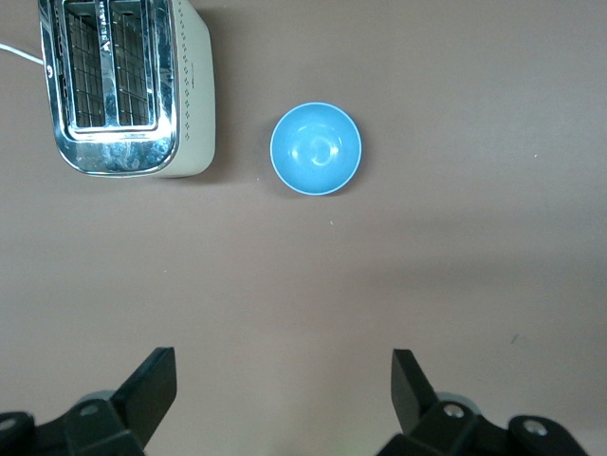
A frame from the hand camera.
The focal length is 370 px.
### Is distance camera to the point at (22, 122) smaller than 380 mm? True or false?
false

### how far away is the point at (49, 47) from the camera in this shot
425 mm

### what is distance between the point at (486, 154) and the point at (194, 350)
592 mm

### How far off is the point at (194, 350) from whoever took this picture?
651 mm

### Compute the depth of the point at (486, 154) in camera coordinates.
582 mm

